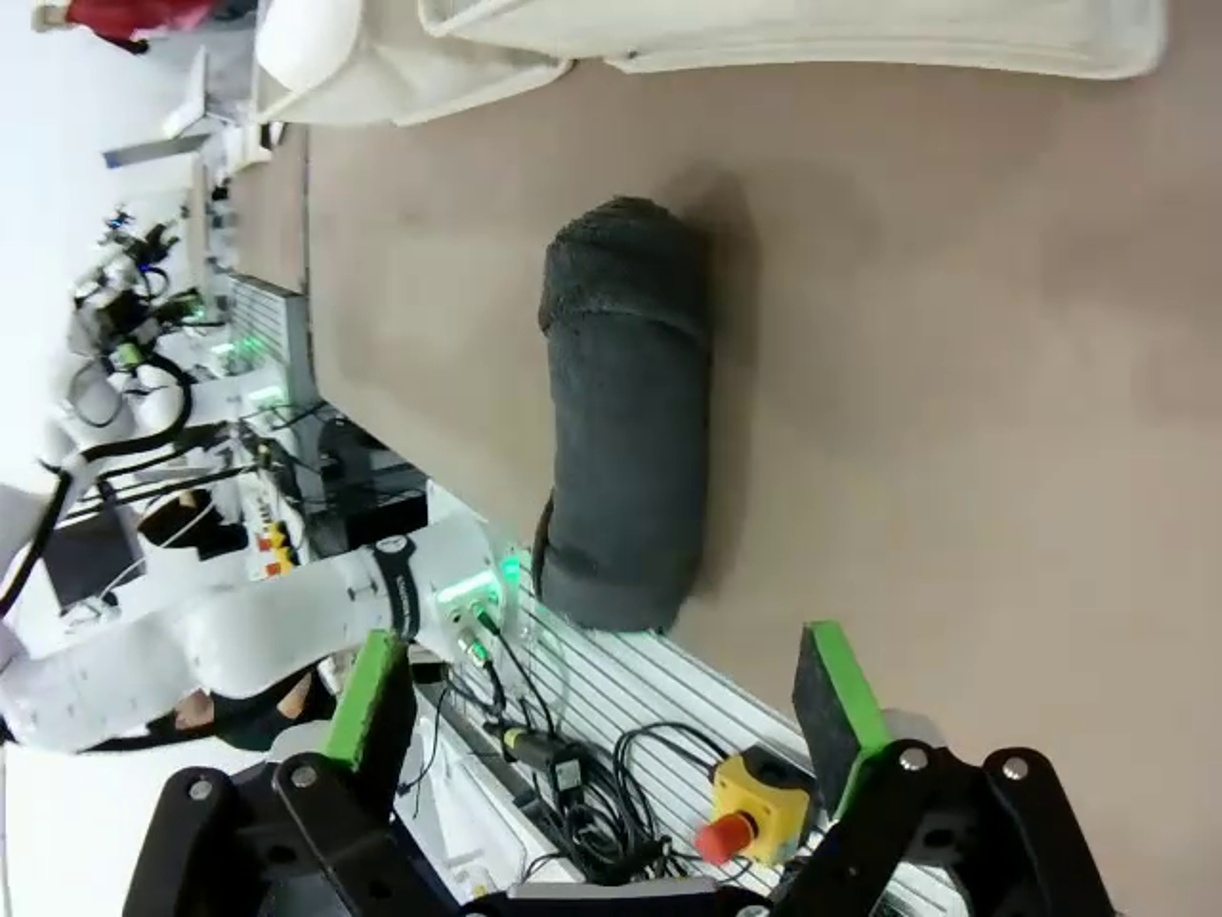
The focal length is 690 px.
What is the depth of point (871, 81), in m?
0.232
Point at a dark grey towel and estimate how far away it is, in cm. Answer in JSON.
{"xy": [625, 277], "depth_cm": 27.9}
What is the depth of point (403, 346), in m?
0.623
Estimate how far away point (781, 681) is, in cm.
34.0
